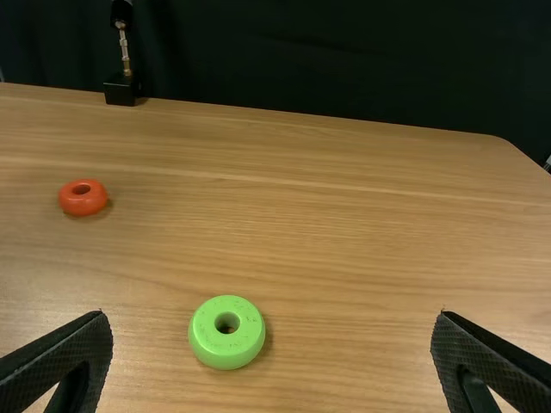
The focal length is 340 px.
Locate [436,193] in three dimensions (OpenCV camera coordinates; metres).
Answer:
(0.218, -0.020, 0.437)

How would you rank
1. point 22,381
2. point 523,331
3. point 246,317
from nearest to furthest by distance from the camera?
point 22,381 < point 246,317 < point 523,331

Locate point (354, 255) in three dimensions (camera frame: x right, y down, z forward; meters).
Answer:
(0.082, 0.047, 0.326)

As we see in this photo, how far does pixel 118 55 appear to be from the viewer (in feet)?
1.875

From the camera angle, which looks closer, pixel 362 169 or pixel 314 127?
pixel 362 169

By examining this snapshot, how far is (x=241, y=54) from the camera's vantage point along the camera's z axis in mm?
581

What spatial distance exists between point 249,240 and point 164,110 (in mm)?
331

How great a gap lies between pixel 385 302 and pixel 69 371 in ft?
0.843

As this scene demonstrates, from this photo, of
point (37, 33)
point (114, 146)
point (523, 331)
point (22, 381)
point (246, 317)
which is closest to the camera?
point (22, 381)

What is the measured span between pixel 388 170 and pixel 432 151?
0.128 metres

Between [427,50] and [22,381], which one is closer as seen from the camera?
[22,381]

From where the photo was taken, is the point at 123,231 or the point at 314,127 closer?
the point at 123,231

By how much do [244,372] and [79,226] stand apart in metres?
0.210

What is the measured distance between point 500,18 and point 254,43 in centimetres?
40.5

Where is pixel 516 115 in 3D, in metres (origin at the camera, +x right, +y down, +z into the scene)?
(0.465, -0.174, 0.622)

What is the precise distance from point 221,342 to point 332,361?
8.2 centimetres

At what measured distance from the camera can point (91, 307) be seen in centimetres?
25.0

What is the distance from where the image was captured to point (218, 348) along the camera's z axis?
0.704 feet

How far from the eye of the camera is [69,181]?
370 mm

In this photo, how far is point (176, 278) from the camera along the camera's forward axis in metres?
0.281

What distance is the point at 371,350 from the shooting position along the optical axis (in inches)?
9.74

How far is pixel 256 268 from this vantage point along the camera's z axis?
299 mm

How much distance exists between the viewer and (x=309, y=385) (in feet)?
0.728
